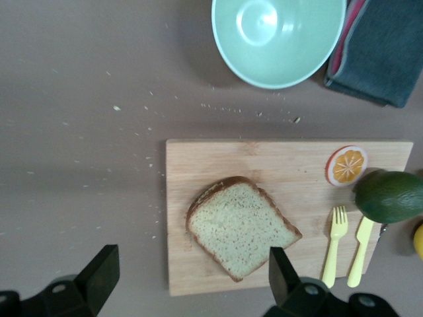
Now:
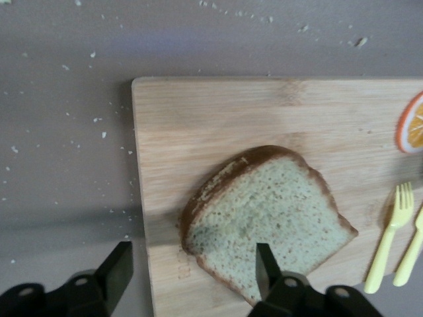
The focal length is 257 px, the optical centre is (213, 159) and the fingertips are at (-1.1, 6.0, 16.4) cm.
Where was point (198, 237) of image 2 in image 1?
[195, 223]
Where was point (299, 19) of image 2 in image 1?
[256, 109]
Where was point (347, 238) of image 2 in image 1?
[294, 238]
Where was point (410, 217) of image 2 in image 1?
[347, 230]
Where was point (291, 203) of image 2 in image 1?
[250, 210]
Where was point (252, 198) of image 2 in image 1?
[226, 205]
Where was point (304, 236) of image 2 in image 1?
[261, 232]
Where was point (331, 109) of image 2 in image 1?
[276, 157]
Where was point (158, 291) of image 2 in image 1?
[172, 257]
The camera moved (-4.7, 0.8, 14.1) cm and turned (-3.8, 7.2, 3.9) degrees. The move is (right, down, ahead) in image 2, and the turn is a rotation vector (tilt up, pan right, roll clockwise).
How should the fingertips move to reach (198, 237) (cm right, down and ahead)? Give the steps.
Match in image 1: (195, 223)
Lens distortion: small
With the camera's turn undone = (195, 223) rotated by (3.8, -7.2, -3.9) degrees = (166, 208)
Disparity in x = 166 − 198 = -32 px
Pixels from centre = 166 − 213 = -47 px
Depth = (focal length × move right − pixels from centre × move ahead) / disparity = (257 × (-4.7) − (-47) × 14.1) / (-32) = (-1207.9 − (-662.7)) / (-32) = -545.2 / (-32) = 17.0 cm
Right of the camera = (x − centre x) × depth / focal length = (198 − 213) × 17.0 / 257 = -1.0 cm
Down from the camera = (y − centre y) × depth / focal length = (237 − 159) × 17.0 / 257 = 5.2 cm
Offset = (right, down, depth) − fingertips = (-1.0, 5.2, 17.0) − (-1.1, 6.0, 16.4) = (0.1, -0.8, 0.6) cm
Would the fingertips close on that exact spot? maybe
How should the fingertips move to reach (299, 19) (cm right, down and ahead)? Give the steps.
Match in image 1: (256, 109)
Lens distortion: small
With the camera's turn undone = (256, 109) rotated by (3.8, -7.2, -3.9) degrees = (220, 90)
Disparity in x = 220 − 299 = -79 px
Pixels from centre = 220 − 213 = 7 px
Depth = (focal length × move right − pixels from centre × move ahead) / disparity = (257 × (-4.7) − 7 × 14.1) / (-79) = (-1207.9 − 98.7) / (-79) = -1306.6 / (-79) = 16.5 cm
Right of the camera ≈ 5.6 cm
Down from the camera ≈ -9.1 cm
Offset = (right, down, depth) − fingertips = (5.6, -9.1, 16.5) − (-1.1, 6.0, 16.4) = (6.7, -15.1, 0.1) cm
Would the fingertips close on that exact spot? no
